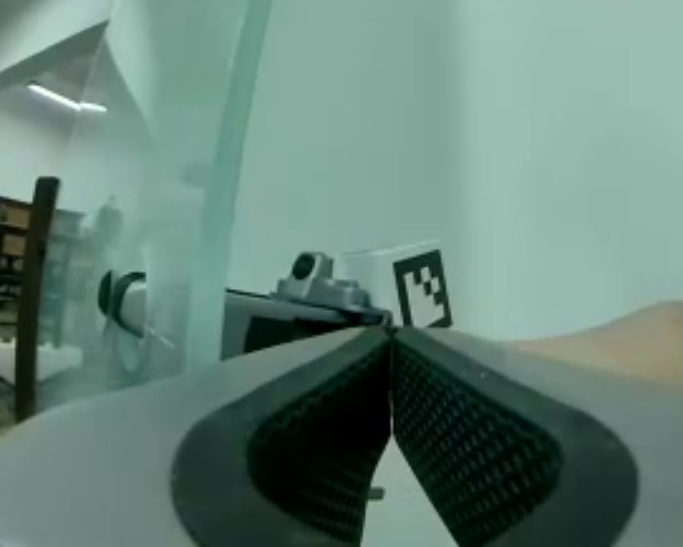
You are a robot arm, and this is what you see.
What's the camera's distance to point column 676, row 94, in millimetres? 483 millimetres.
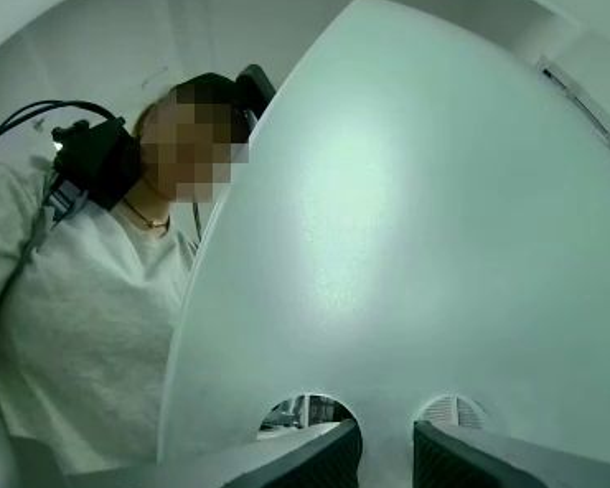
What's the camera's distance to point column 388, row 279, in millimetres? 120 millimetres.
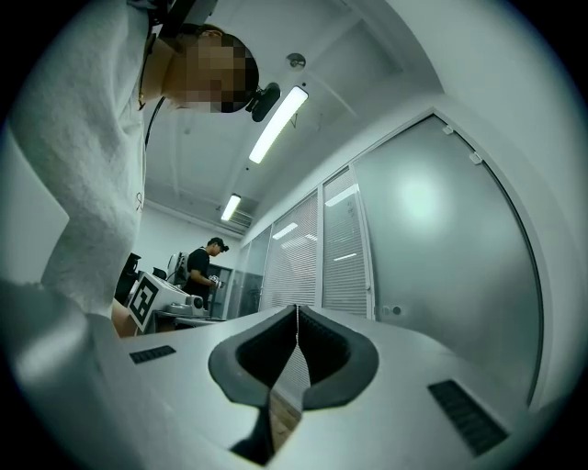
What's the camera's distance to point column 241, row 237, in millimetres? 4323 millimetres.
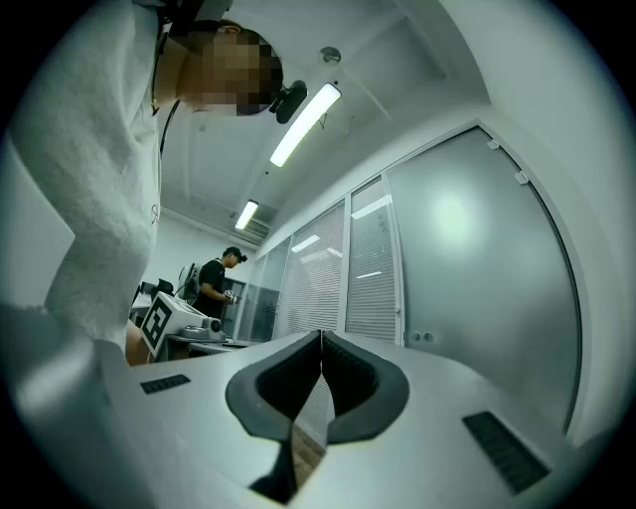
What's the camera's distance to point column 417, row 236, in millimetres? 804 millimetres.
